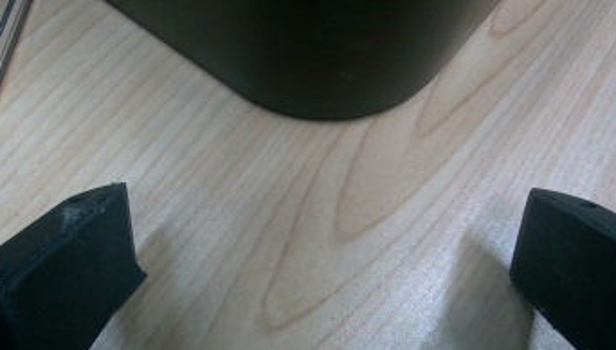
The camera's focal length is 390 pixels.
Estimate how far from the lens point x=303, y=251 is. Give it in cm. 9.6 cm.
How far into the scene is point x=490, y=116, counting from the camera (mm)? 118 mm.
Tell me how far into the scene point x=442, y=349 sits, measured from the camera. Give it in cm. 8.8 cm.
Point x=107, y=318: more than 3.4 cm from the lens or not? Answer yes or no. Yes.
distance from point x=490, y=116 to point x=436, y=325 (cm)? 6.3 cm.
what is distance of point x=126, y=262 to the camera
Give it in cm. 7.8 cm.
